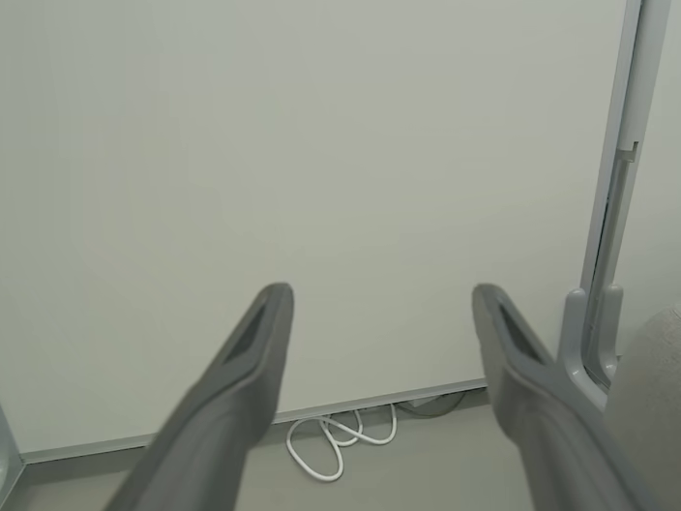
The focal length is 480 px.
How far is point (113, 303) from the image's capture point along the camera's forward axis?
712 millimetres

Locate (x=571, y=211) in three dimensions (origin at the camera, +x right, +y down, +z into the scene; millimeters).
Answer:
(395, -77, 775)

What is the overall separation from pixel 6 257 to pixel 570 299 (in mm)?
886

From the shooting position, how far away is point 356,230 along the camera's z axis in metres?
0.73

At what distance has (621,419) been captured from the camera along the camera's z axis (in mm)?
594

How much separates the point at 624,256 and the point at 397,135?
0.50 m

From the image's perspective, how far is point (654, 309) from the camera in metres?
0.89

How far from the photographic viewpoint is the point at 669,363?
0.52 m

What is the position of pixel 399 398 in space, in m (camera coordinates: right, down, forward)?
(0.107, 0.260, 0.856)

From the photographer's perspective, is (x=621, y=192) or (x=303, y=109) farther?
(x=621, y=192)

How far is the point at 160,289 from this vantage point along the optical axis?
0.71 metres

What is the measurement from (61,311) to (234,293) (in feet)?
0.77

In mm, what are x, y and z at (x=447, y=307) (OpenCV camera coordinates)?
(185, 89, 803)

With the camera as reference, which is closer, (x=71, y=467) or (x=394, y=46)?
(x=394, y=46)

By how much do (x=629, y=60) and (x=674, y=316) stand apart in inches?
16.25

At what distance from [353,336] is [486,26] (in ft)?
1.68

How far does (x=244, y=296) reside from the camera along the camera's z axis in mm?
737

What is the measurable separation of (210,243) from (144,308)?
0.451ft

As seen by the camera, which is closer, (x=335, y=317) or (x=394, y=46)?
(x=394, y=46)

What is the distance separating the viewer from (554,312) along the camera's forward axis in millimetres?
848

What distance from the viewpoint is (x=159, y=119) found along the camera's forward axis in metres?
0.63
